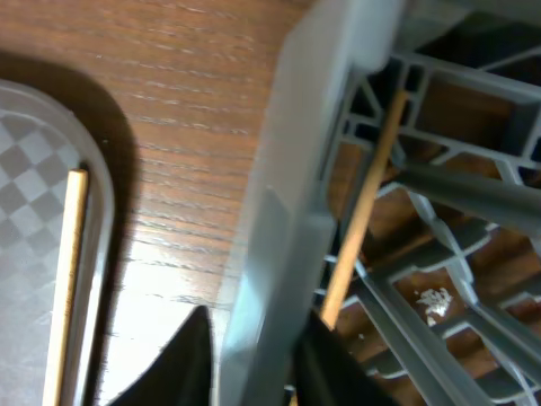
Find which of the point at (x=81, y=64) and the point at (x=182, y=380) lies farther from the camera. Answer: The point at (x=81, y=64).
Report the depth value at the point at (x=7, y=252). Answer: 16.7 centimeters.
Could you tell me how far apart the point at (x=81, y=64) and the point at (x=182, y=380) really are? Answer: 14.6 centimeters.
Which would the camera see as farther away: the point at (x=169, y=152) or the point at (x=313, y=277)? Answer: The point at (x=169, y=152).
